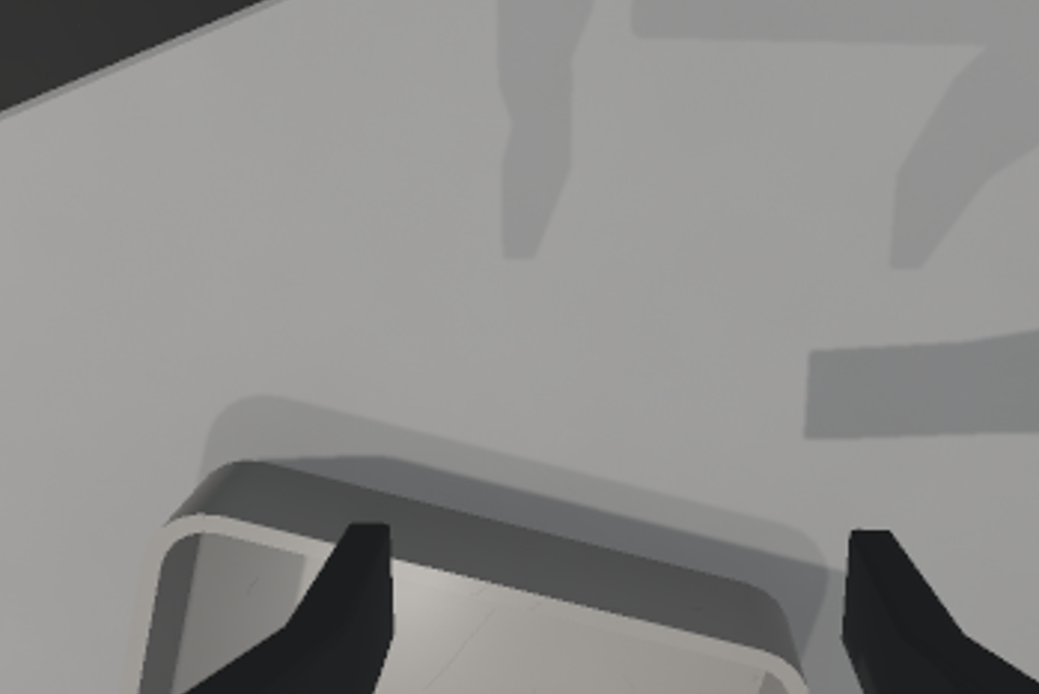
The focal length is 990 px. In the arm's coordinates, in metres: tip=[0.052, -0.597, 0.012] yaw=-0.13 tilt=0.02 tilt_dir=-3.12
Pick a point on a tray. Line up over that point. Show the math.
Tray: at (483, 671)
Going straight down, the gripper lands at: (616, 415)
Gap right in the image: about -0.032 m
Gap up in the image: about -0.068 m
Image right, in the arm's axes = (cos(yaw), sin(yaw)) = (cos(-0.13), sin(-0.13)) = (0.992, -0.130)
Image up, in the arm's axes = (-sin(yaw), cos(yaw)) = (0.130, 0.992)
Move = gap right * image right + gap up * image up = -0.032 * (0.992, -0.130) + (-0.068) * (0.130, 0.992) = (-0.041, -0.063) m
New position = tip + move = (0.052, -0.597) + (-0.041, -0.063) = (0.011, -0.660) m
Distance to move = sqrt((-0.041)^2 + (-0.063)^2) = 0.075 m
Lined up before the move (within 0.02 m)? 0.075 >= 0.02, so no
